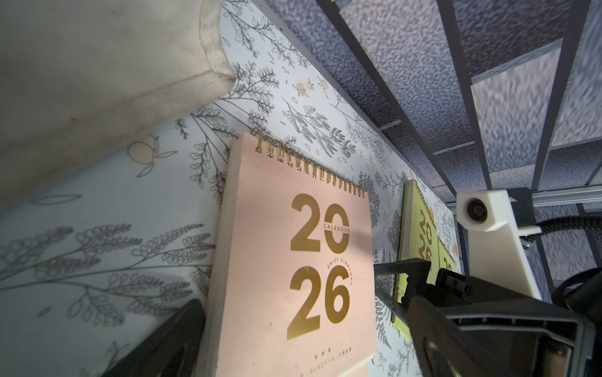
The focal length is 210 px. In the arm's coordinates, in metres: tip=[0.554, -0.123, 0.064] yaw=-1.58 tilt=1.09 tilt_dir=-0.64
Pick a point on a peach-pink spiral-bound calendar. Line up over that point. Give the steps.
Peach-pink spiral-bound calendar: pixel (291, 322)
Spot straight below the gripper: (271, 301)
Gap right in the picture ≈ 0.015 m
Gap up in the picture ≈ -0.012 m
Picture right, in the arm's axes = (cos(yaw), sin(yaw)) = (cos(-1.58), sin(-1.58)) = (-0.009, -1.000)
Picture up, in the arm's axes = (-sin(yaw), cos(yaw)) = (1.000, -0.009)
Move = gap right × picture right + gap up × picture up = 0.015 × (-0.009, -1.000) + (-0.012) × (1.000, -0.009) = (-0.012, -0.015) m
Target = tip + move = (0.554, -0.123) + (-0.012, -0.015) = (0.542, -0.138) m
Distance to move = √((-0.012)² + (-0.015)²) = 0.019 m
Lined up already (within 0.02 m)? 0.019 < 0.02, so yes
